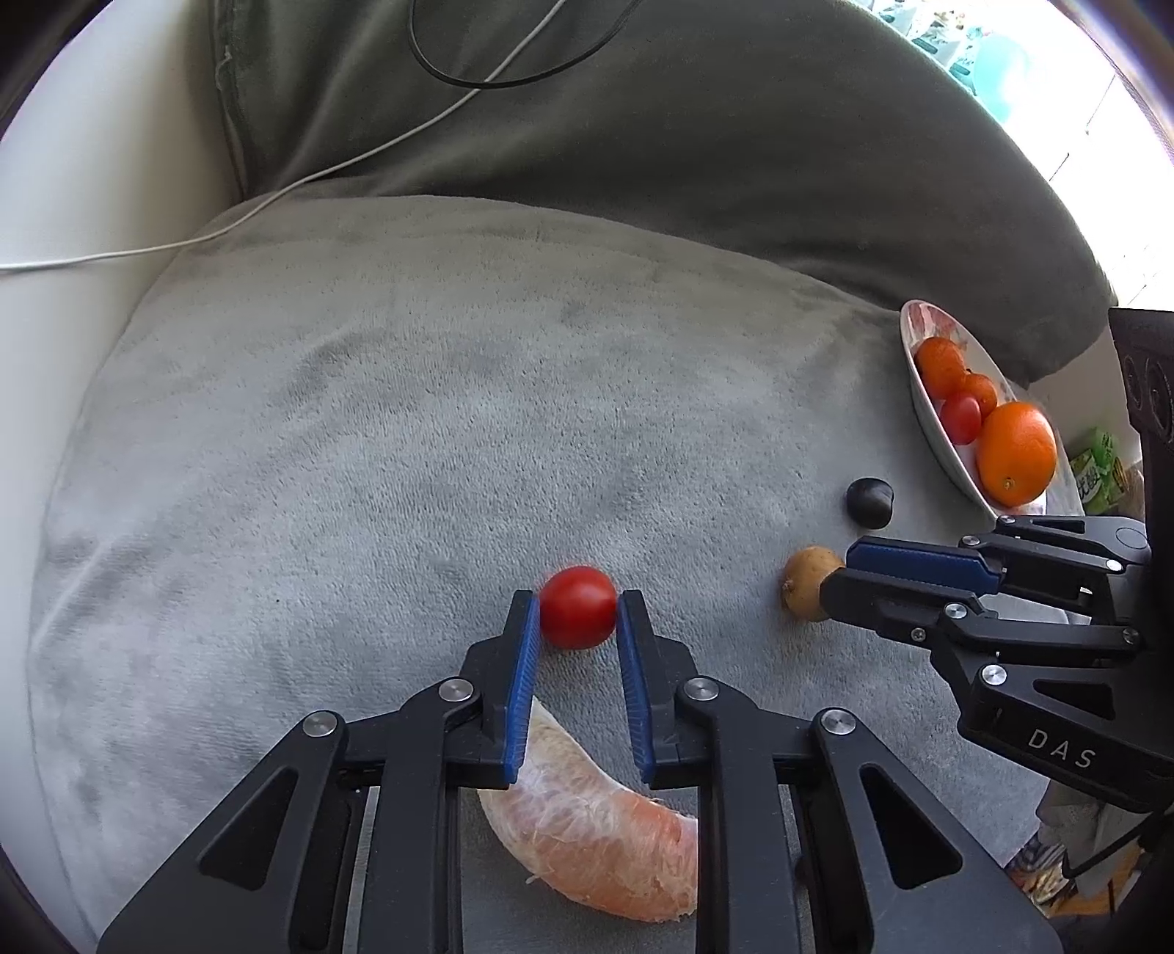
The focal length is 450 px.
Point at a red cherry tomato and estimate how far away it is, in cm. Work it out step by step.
Position in the image: (577, 601)
Opposite edges: (578, 566), (578, 649)
Apparent size = 649 − 566 = 83 px
Real size ≈ 2.4 cm
Depth = focal length × real size ÷ apparent size = 450 × 2.4 ÷ 83 = 13.0 cm
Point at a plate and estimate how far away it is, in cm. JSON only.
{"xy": [923, 319], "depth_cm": 23.1}
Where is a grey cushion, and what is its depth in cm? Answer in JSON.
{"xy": [789, 133], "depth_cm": 18.3}
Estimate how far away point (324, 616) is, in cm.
11.9
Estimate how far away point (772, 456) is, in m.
0.18
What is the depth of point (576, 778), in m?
0.10
